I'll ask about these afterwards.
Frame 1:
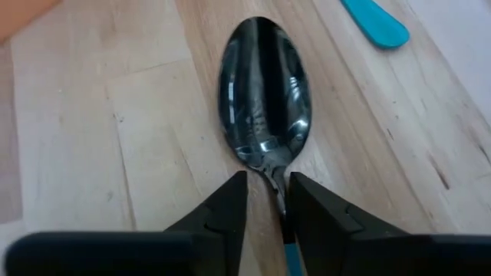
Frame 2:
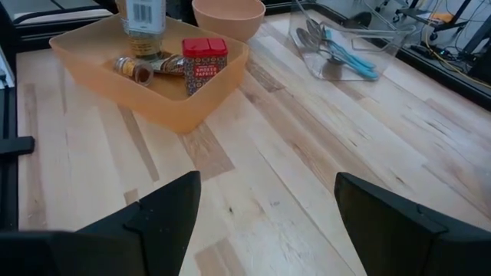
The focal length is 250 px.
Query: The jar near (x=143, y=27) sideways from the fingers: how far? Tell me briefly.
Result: 16.5 centimeters left, approximately.
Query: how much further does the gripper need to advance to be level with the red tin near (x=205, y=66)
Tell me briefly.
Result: Around 29.5 centimeters to go.
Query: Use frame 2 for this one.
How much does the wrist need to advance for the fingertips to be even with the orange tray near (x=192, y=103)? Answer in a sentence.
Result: I'd say 22.5 centimeters.
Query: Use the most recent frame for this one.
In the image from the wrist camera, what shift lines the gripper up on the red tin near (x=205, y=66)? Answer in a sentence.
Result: Move 7.2 centimeters left and 2.7 centimeters up.
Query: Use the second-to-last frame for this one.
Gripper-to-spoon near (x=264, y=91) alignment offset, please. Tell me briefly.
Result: 0.4 centimeters left and 4.1 centimeters up in the tool frame.
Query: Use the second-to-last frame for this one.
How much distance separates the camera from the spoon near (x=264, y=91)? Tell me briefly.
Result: Roughly 8.9 centimeters.
